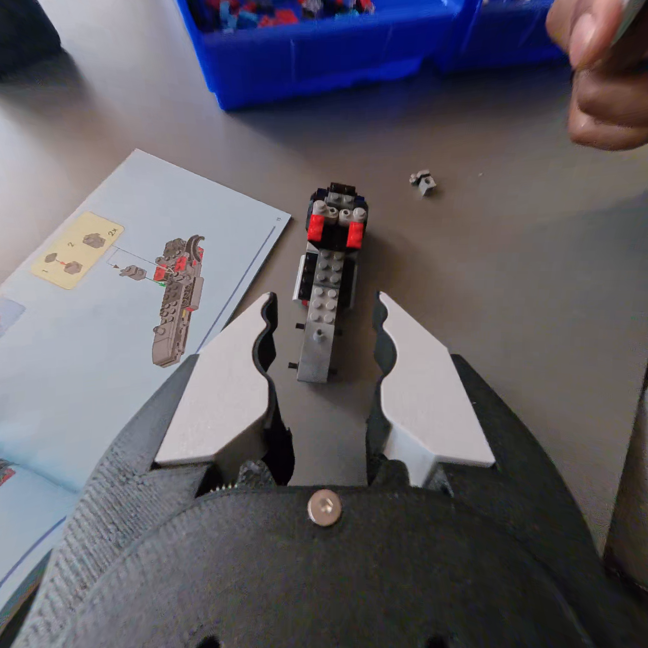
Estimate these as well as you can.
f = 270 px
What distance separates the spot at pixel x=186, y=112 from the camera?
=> 8.6 inches
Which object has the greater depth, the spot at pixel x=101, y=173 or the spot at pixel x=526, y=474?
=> The spot at pixel x=101, y=173
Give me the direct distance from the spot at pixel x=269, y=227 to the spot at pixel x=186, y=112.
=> 5.0 inches
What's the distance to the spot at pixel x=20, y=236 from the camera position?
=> 6.7 inches
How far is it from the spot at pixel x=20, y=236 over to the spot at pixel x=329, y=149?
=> 8.6 inches
